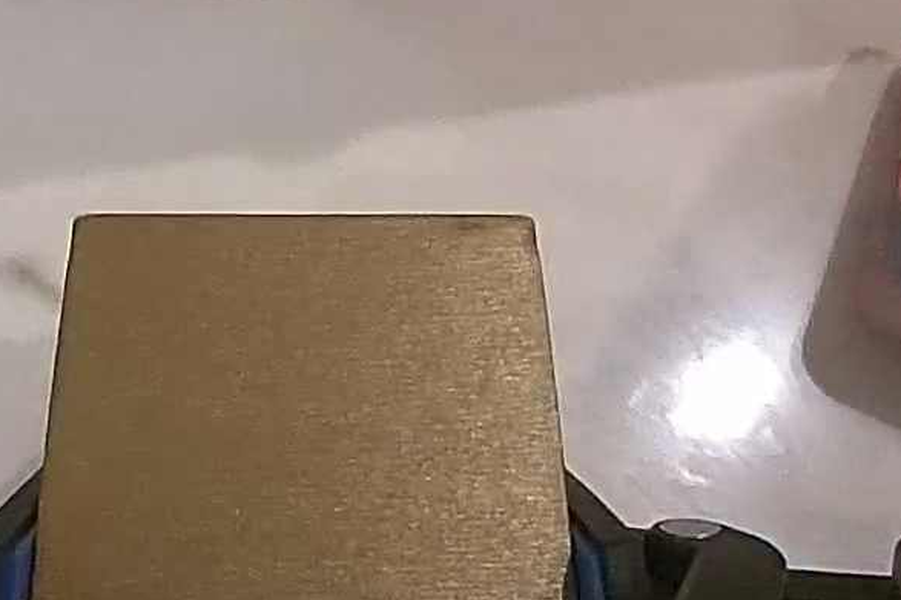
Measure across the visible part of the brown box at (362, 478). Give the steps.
Physical size ≈ 5.4 cm
Opposite edges: (43, 478), (562, 478)
Size in pixels = 562 - 43 = 519 px
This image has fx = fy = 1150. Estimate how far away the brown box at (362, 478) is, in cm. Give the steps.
Distance = focal length * physical size / size in pixels = 1150 * 5.4 / 519 = 12.0 cm
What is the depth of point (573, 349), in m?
0.17
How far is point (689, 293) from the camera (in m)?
0.17
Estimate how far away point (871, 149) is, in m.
0.18
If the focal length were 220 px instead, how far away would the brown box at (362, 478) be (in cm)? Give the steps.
Distance = focal length * physical size / size in pixels = 220 * 5.4 / 519 = 2.3 cm
